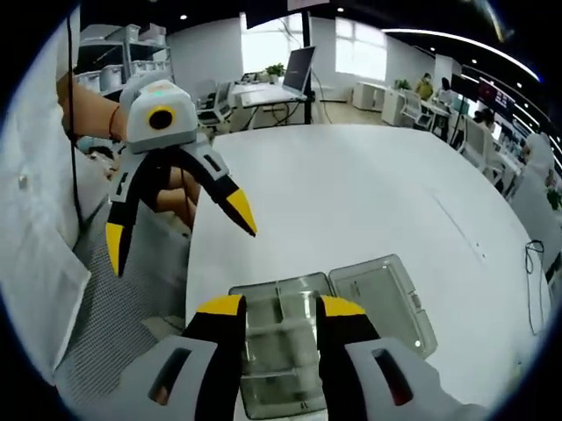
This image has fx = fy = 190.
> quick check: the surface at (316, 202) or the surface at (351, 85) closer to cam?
Going with the surface at (316, 202).
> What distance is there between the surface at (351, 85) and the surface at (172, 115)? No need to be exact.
Looks like 5261 millimeters.
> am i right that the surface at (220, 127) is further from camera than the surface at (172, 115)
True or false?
true
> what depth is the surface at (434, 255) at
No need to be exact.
The camera is 255 millimeters from the surface at (434, 255).
